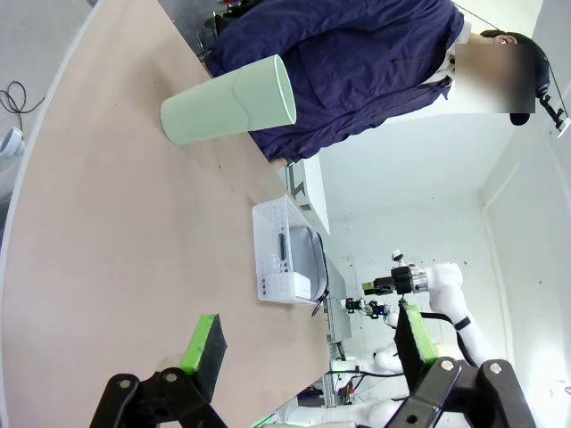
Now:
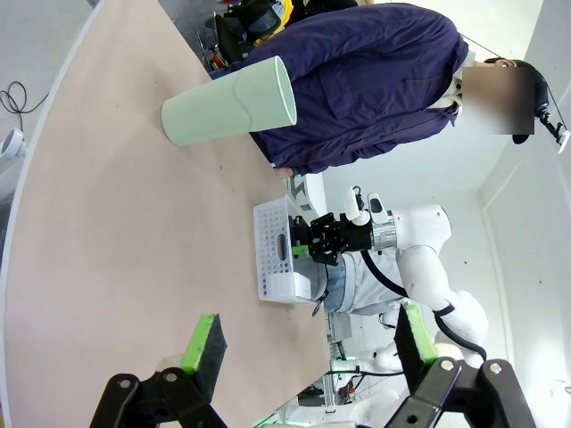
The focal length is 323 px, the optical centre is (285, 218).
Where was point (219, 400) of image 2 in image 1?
[219, 401]
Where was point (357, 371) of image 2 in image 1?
[356, 371]
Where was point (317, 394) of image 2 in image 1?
[316, 395]
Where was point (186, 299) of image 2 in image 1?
[185, 298]
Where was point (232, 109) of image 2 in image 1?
[231, 108]
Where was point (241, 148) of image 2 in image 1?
[240, 147]
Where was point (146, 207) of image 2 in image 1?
[145, 206]
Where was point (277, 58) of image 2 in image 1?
[276, 57]
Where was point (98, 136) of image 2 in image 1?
[97, 135]
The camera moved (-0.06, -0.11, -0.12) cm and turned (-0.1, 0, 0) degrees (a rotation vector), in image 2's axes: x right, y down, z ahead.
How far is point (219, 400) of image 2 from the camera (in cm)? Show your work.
Match in image 1: (219, 401)
Lens distortion: too large to triangulate
Depth by eye ≈ 39.2 cm
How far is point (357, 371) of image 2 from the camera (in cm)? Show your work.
Match in image 1: (356, 371)
Lens distortion: too large to triangulate
Depth by eye ≈ 189.4 cm
